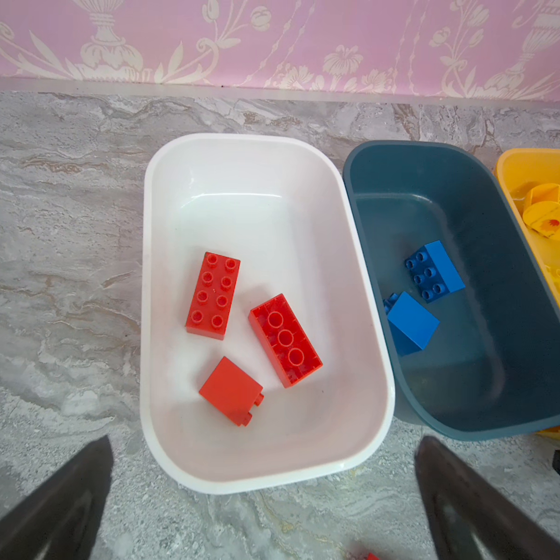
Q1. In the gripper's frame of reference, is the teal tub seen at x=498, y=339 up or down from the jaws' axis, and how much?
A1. down 0.101 m

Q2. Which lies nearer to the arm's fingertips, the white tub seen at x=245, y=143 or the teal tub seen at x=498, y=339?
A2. the white tub

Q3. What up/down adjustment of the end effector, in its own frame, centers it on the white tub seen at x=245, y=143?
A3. up 0.060 m

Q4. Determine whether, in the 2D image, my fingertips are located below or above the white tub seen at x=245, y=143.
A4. below

